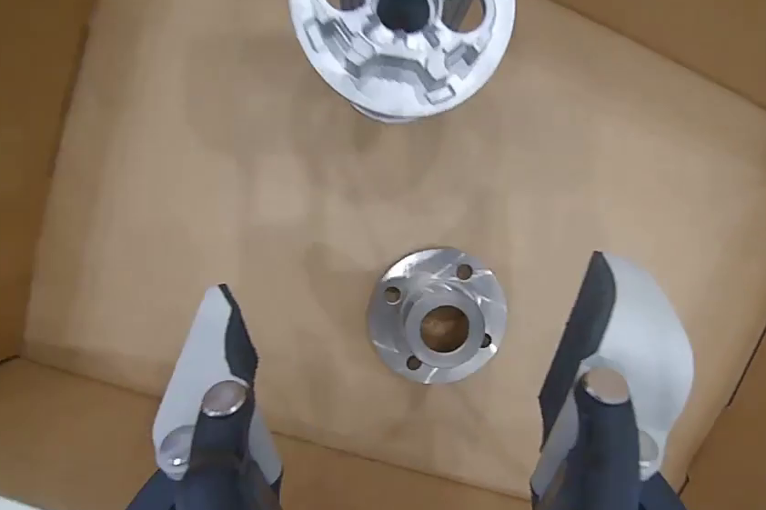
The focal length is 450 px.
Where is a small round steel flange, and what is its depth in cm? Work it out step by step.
Pixel: (439, 321)
Edge pixels: (367, 315), (506, 315)
Size in the image = 506 - 367 = 139 px
Physical size ≈ 5.6 cm
Depth = focal length × physical size / size in the image = 450 × 5.6 / 139 = 18.1 cm
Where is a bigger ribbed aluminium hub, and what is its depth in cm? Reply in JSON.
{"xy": [401, 14], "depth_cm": 10.8}
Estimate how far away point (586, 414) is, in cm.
7.7
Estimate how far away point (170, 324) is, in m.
0.17
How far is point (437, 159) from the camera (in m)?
0.18
